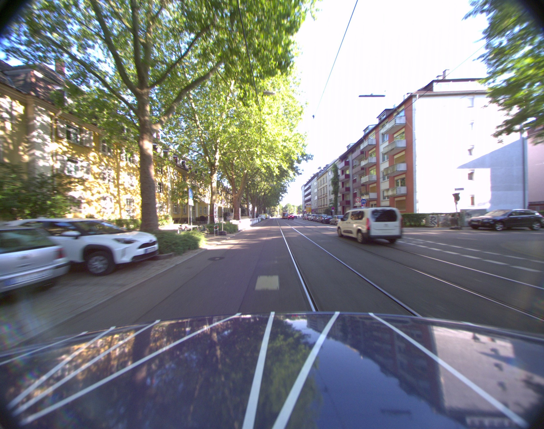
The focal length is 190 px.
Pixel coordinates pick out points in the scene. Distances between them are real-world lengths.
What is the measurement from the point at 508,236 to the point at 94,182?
109 ft

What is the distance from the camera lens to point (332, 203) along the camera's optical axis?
1885 inches

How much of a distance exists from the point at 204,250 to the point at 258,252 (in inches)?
115

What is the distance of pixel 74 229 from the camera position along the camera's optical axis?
17.4 ft

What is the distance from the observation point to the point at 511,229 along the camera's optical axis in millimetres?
16067

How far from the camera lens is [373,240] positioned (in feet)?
27.0

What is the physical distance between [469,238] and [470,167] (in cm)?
1516

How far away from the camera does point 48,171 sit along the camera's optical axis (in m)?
14.4

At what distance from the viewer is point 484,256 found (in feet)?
23.6

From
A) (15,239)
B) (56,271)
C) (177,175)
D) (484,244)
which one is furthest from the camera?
(177,175)

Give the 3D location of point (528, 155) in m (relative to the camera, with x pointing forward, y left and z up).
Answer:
(26.14, -34.98, 8.40)

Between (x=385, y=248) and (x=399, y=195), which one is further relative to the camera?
(x=399, y=195)

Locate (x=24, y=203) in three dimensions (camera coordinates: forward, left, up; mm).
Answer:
(10974, 14293, 758)

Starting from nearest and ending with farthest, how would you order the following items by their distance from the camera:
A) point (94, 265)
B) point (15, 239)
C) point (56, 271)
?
point (15, 239) → point (56, 271) → point (94, 265)

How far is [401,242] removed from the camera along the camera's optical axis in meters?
8.04

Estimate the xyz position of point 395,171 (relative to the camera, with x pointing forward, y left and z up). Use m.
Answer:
(22.77, -14.54, 5.41)

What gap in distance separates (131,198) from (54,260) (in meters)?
22.6

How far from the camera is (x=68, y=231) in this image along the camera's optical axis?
5111mm

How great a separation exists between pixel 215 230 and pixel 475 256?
50.9 ft

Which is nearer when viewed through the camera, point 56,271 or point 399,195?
point 56,271

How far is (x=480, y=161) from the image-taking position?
69.6 ft

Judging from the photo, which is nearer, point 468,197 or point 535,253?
point 535,253

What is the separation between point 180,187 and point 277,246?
25.8m
